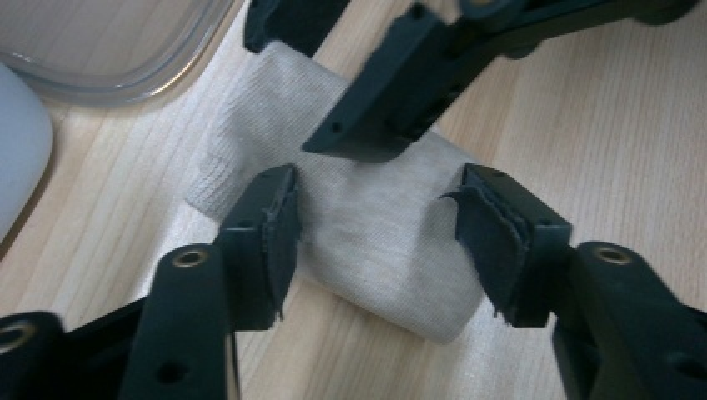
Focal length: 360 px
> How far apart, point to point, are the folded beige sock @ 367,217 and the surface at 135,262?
Approximately 0.079 m.
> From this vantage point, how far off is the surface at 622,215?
Approximately 0.127 m.
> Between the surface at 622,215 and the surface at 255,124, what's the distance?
Approximately 0.128 m.
